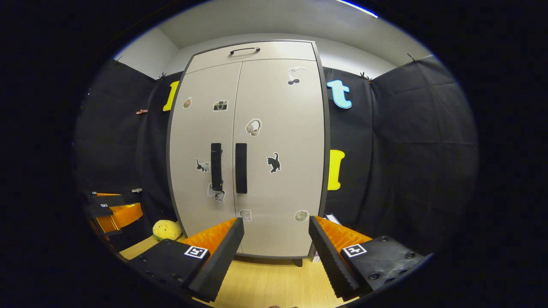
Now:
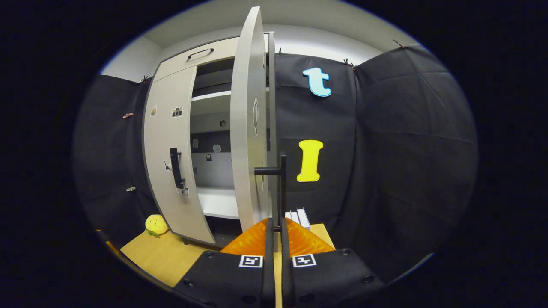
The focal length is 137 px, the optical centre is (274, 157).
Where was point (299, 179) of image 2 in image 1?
hidden
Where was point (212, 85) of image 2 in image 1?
hidden
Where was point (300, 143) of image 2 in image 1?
hidden
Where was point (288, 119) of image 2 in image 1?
hidden
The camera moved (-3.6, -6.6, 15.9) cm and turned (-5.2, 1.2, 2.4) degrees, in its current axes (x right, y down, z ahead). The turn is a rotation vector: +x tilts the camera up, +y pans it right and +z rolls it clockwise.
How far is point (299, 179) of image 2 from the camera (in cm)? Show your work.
Same point in image 1: hidden, so can't triangulate
Depth by eye ≈ 96.8 cm
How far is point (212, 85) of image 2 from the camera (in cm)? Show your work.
Same point in image 1: hidden, so can't triangulate
Depth by eye ≈ 61.1 cm
